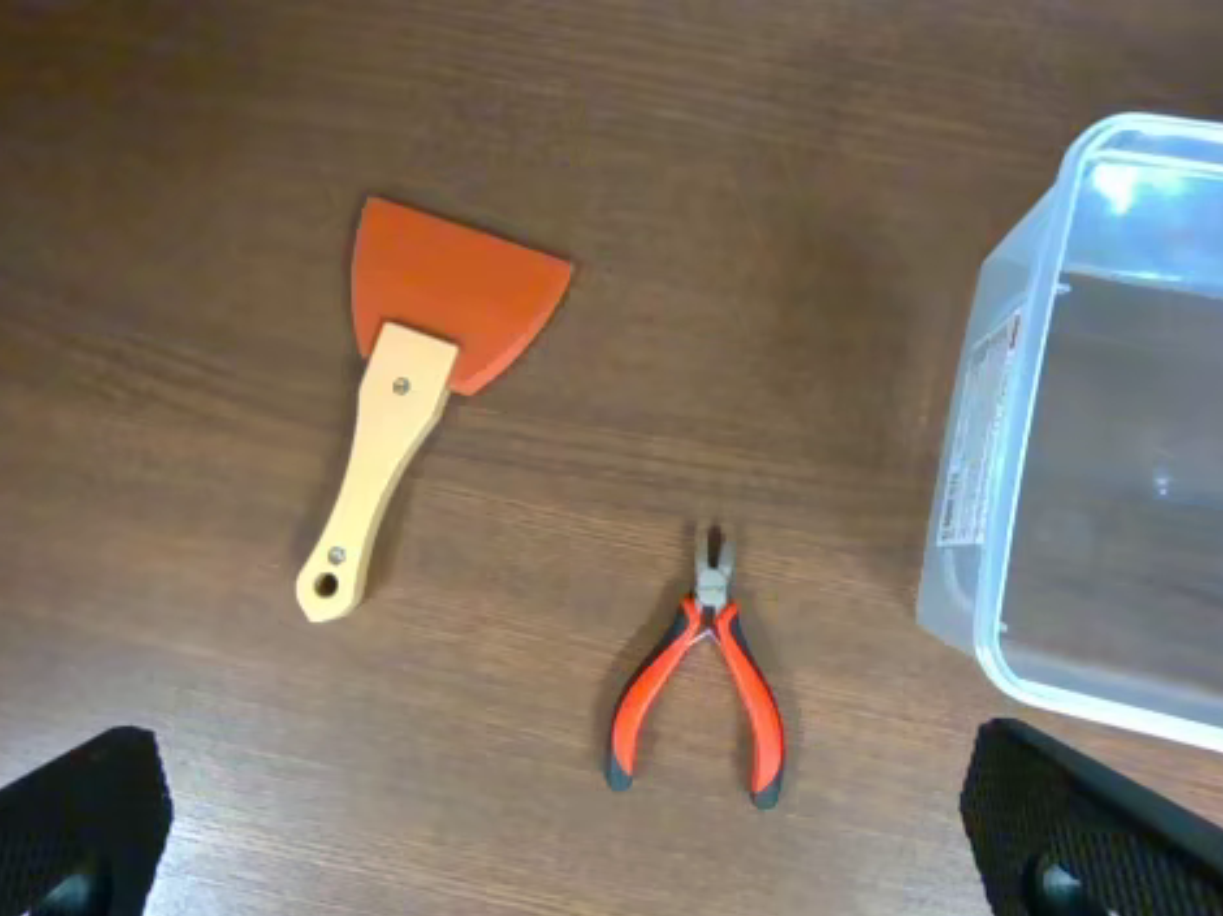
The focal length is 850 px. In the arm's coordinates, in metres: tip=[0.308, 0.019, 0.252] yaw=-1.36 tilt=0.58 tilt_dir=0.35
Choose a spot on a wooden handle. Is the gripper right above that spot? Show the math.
Wooden handle: at (409, 365)
Going straight down, the gripper lands at: (622, 622)
Offset right in the image ~ -0.090 m
Offset up in the image ~ 0.107 m
Image right, in the arm's axes = (cos(yaw), sin(yaw)) = (cos(-1.36), sin(-1.36)) = (0.209, -0.978)
Image up, in the arm's axes = (-sin(yaw), cos(yaw)) = (0.978, 0.209)
Move = offset right * image right + offset up * image up = -0.090 * (0.209, -0.978) + 0.107 * (0.978, 0.209) = (0.086, 0.110) m
New position = tip + move = (0.308, 0.019) + (0.086, 0.110) = (0.394, 0.129) m
Length of the move = sqrt(0.086**2 + 0.110**2) = 0.140 m
Lined up (within 0.02 m)? 0.140 >= 0.02, so no
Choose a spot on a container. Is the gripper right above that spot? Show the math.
Container: at (1161, 560)
Going straight down, the gripper lands at: (622, 622)
Offset right in the image ~ 0.218 m
Offset up in the image ~ 0.027 m
Image right, in the arm's axes = (cos(yaw), sin(yaw)) = (cos(-1.36), sin(-1.36)) = (0.209, -0.978)
Image up, in the arm's axes = (-sin(yaw), cos(yaw)) = (0.978, 0.209)
Move = offset right * image right + offset up * image up = 0.218 * (0.209, -0.978) + 0.027 * (0.978, 0.209) = (0.072, -0.208) m
New position = tip + move = (0.308, 0.019) + (0.072, -0.208) = (0.380, -0.189) m
Length of the move = sqrt(0.072**2 + (-0.208)**2) = 0.220 m
Lined up (within 0.02 m)? 0.220 >= 0.02, so no
